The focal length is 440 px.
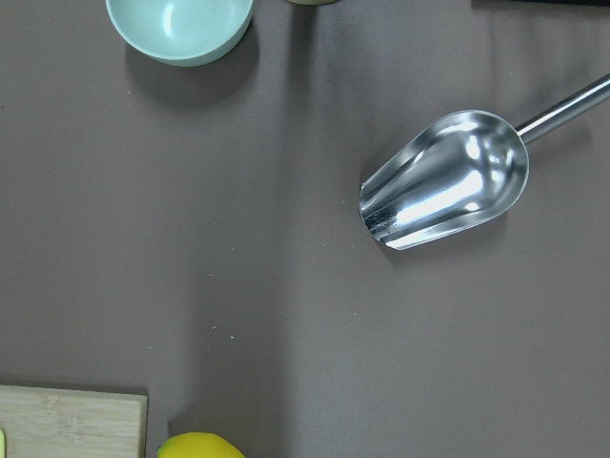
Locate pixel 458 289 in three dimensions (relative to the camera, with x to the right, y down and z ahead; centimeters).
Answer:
(14.2, 5.8, 41.0)

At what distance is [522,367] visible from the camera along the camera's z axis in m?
0.401

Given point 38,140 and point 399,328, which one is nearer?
point 399,328

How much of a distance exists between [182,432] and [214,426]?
3.1 cm

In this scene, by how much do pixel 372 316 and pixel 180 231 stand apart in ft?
0.656

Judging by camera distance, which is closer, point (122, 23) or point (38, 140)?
point (122, 23)

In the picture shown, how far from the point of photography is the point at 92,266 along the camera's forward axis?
427mm

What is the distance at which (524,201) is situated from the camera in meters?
0.414

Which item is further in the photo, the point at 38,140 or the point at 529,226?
the point at 38,140

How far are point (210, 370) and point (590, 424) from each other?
0.349 meters

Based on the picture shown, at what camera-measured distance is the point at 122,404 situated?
1.320 ft

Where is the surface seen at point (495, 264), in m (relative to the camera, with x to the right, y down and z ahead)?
(0.176, 0.035, 0.410)

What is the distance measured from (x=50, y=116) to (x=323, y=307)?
331 millimetres

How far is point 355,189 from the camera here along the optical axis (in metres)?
0.422

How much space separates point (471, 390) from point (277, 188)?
0.259 meters

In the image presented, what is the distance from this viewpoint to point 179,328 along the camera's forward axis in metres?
0.418

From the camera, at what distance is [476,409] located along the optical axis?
1.311 feet

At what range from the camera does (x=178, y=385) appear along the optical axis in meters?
0.414

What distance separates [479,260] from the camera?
41.1cm

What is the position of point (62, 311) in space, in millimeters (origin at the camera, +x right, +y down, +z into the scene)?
(-235, 81, 424)

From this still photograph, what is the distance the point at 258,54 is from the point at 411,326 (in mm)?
302
